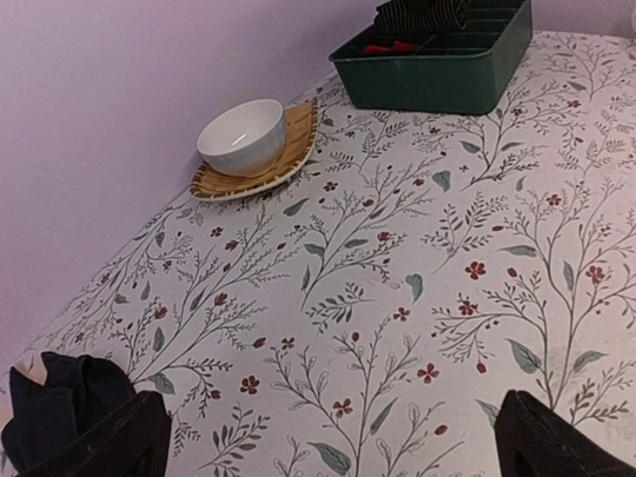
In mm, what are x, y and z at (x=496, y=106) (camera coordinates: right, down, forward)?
(221, -162, 445)

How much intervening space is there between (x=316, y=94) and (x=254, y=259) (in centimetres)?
36.5

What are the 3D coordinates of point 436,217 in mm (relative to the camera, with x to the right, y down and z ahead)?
(108, -19, 355)

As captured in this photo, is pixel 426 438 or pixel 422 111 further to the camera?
pixel 422 111

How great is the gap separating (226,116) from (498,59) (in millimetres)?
357

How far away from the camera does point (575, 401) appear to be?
19.9cm

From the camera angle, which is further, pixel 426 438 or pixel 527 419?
pixel 426 438

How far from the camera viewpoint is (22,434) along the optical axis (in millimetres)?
290

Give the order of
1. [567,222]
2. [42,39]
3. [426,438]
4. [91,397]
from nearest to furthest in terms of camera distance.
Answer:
1. [426,438]
2. [567,222]
3. [91,397]
4. [42,39]

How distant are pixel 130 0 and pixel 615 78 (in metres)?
0.653

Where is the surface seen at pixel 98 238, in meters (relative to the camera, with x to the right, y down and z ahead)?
(-0.297, 0.003, 0.490)

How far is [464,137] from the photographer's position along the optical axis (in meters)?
0.424

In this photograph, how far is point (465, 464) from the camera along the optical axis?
20.2 cm

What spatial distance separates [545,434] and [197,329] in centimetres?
33.6

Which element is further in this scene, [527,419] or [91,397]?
[91,397]

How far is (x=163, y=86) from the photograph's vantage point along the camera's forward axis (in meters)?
0.496

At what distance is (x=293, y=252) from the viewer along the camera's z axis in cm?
38.9

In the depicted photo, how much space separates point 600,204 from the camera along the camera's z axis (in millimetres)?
289

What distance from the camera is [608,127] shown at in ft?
1.137

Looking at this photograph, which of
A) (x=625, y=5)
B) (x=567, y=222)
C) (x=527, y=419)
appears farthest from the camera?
(x=625, y=5)

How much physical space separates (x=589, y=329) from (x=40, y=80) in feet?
1.948

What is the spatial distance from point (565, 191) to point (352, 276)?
210 mm

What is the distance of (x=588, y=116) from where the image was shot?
372mm
